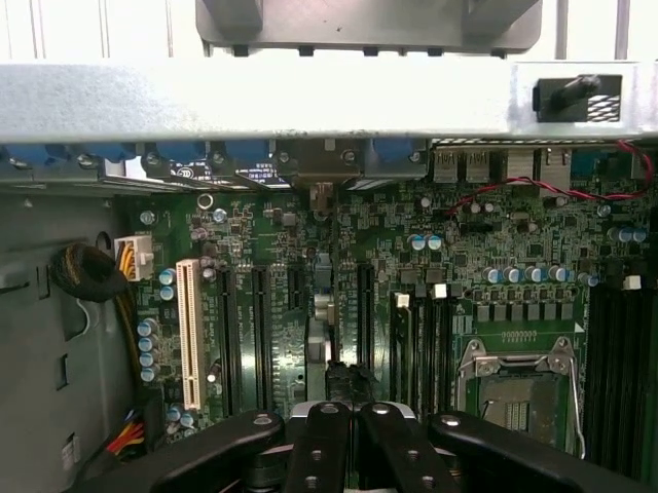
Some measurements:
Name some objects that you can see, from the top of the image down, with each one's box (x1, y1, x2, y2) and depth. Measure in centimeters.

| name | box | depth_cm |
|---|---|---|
| gray plastic part | [196, 0, 542, 54] | 24.0 |
| green motherboard | [125, 164, 654, 455] | 24.2 |
| gray plastic part | [0, 195, 133, 492] | 18.1 |
| blue capacitor | [632, 228, 648, 242] | 23.8 |
| white power connector | [114, 235, 154, 281] | 21.7 |
| black cable bundle | [50, 242, 129, 303] | 17.7 |
| white PCI slot | [176, 259, 206, 410] | 22.6 |
| black memory slot | [357, 263, 374, 371] | 23.7 |
| black memory slot | [252, 266, 273, 410] | 23.4 |
| black memory slot | [287, 266, 305, 310] | 23.3 |
| black memory slot | [215, 267, 242, 417] | 24.1 |
| blue capacitor | [158, 268, 176, 286] | 23.1 |
| blue capacitor | [159, 286, 176, 301] | 23.1 |
| black memory slot | [421, 297, 440, 420] | 23.9 |
| blue capacitor | [137, 317, 158, 337] | 23.3 |
| blue capacitor | [138, 336, 156, 352] | 23.3 |
| blue capacitor | [139, 352, 154, 368] | 23.4 |
| blue capacitor | [140, 368, 156, 383] | 23.5 |
| blue capacitor | [180, 413, 194, 428] | 24.0 |

